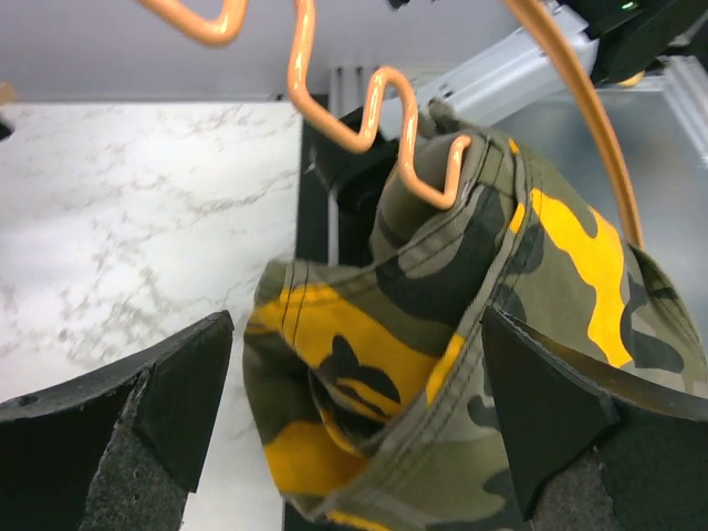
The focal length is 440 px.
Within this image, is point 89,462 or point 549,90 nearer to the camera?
point 89,462

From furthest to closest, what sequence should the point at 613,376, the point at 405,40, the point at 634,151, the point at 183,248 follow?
the point at 405,40, the point at 634,151, the point at 183,248, the point at 613,376

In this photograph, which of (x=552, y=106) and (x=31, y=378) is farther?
(x=552, y=106)

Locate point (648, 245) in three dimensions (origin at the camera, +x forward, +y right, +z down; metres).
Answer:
(0.506, 0.340, -0.026)

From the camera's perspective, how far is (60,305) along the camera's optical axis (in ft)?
1.47

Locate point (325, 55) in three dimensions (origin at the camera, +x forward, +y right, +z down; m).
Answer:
(0.648, -0.052, -0.318)

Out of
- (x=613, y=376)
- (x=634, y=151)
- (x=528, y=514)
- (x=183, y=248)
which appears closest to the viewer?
(x=613, y=376)

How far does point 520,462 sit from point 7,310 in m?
0.53

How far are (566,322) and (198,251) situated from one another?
40.8 centimetres

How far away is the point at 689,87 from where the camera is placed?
0.66 metres

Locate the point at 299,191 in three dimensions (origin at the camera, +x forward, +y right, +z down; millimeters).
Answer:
(540, -76, -94)

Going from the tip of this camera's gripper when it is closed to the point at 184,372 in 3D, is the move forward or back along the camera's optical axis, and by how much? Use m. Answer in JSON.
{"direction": "back", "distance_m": 0.041}

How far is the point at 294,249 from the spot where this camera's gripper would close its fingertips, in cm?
35.4

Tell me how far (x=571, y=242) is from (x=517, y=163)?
0.04m

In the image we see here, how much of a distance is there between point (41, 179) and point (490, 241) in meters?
0.59

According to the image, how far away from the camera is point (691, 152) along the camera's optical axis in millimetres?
589

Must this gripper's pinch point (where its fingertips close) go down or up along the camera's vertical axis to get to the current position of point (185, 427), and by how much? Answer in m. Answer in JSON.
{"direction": "down", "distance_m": 0.022}

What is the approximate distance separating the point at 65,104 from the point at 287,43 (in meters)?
0.33

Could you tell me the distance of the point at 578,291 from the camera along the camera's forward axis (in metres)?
0.19

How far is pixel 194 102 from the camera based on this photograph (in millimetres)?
618

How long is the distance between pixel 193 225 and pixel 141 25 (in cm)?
30.8

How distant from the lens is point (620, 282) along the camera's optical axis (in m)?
0.21

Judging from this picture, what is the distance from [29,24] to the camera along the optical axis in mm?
572

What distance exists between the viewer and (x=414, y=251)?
16.1 cm

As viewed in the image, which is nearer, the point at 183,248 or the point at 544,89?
the point at 544,89

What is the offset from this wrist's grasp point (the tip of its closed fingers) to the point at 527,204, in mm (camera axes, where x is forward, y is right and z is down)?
(16, 65, -43)

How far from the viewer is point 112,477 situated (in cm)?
7.8
